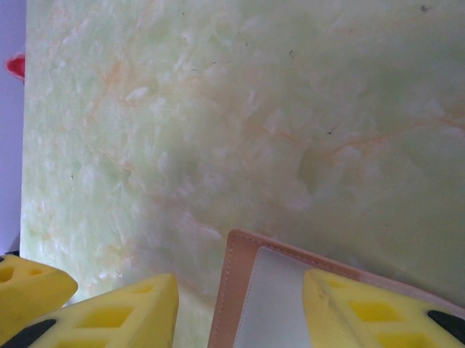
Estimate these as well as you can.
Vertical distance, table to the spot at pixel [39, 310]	7.8 cm
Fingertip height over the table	5.0 cm
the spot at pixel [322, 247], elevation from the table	0.0 cm
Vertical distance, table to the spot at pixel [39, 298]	8.0 cm
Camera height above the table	12.2 cm
